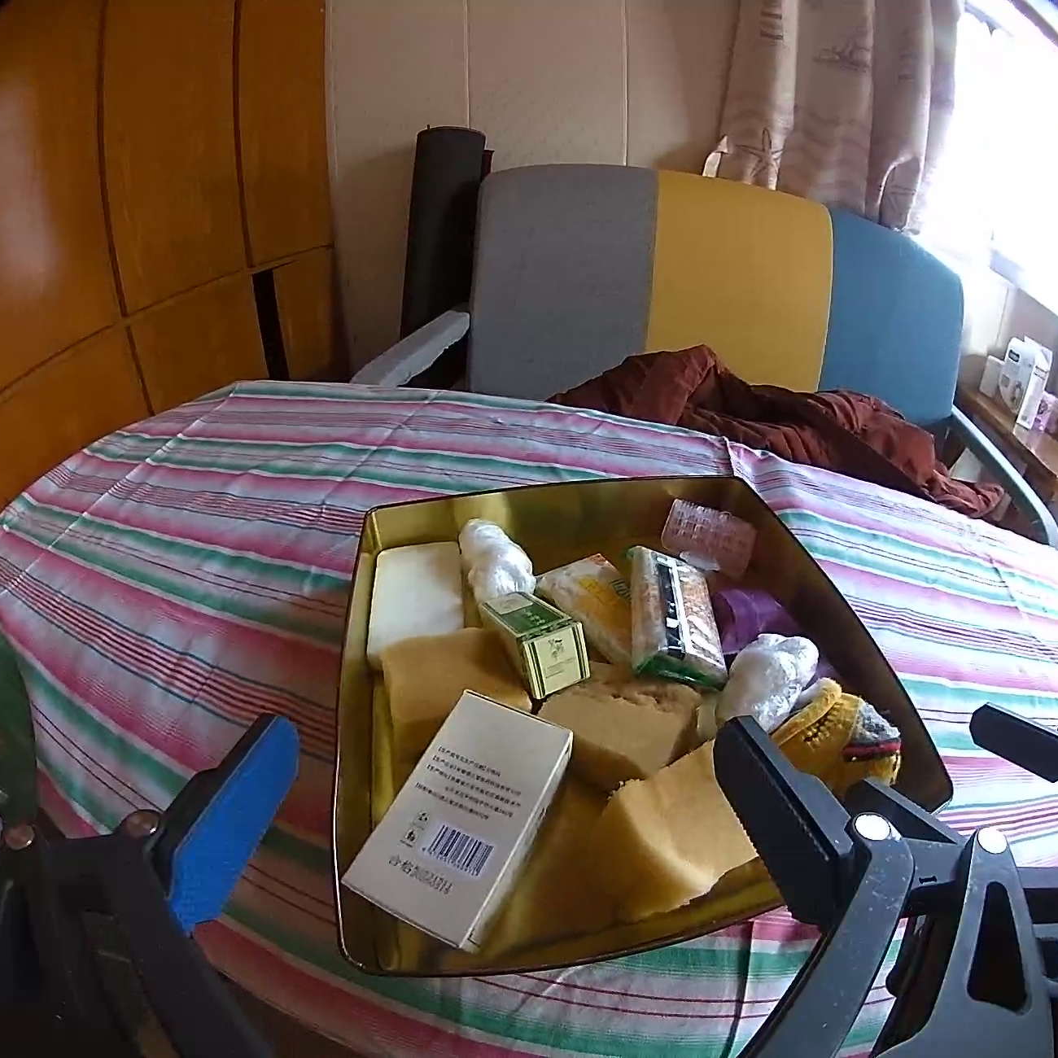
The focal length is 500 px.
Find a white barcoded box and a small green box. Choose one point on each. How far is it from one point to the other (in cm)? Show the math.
White barcoded box: at (460, 823), depth ≈ 16.5 cm
Small green box: at (537, 644), depth ≈ 22.8 cm
Difference across the image ≈ 6.6 cm
Depth difference = 22.8 - 16.5 = 6.3 cm
Total distance = sqrt(difference across the image^2 + depth difference^2) = sqrt(6.6^2 + 6.3^2) = 9.1 cm
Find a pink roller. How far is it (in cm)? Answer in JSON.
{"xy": [708, 530], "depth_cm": 32.8}
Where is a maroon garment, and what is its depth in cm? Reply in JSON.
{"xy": [793, 416], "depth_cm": 56.8}
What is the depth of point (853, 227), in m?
0.66
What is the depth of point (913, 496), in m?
0.45
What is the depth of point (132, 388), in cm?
69.1
